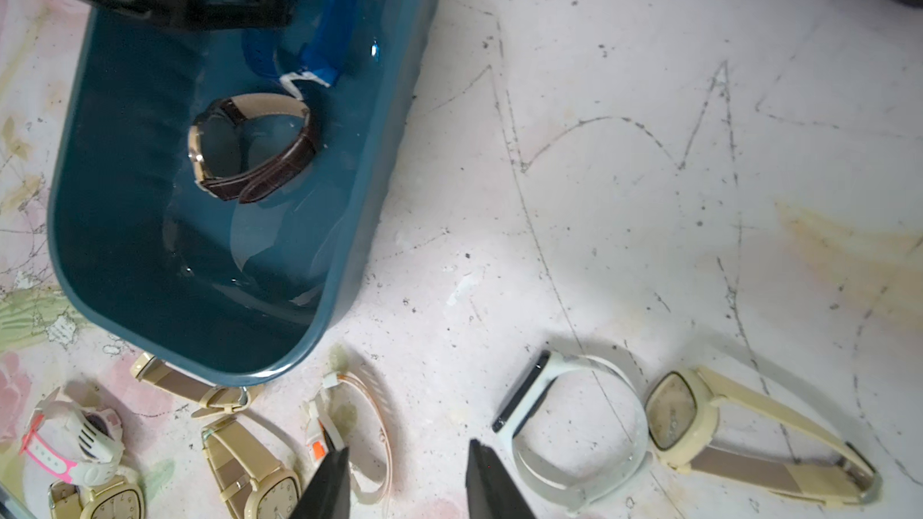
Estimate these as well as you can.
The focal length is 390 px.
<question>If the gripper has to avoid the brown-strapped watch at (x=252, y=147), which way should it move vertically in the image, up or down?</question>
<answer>down</answer>
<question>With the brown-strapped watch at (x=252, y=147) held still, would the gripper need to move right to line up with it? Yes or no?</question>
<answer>no</answer>
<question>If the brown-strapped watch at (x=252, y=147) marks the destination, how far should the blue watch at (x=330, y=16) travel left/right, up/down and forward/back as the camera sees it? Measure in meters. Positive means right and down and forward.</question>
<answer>(-0.055, 0.053, 0.039)</answer>
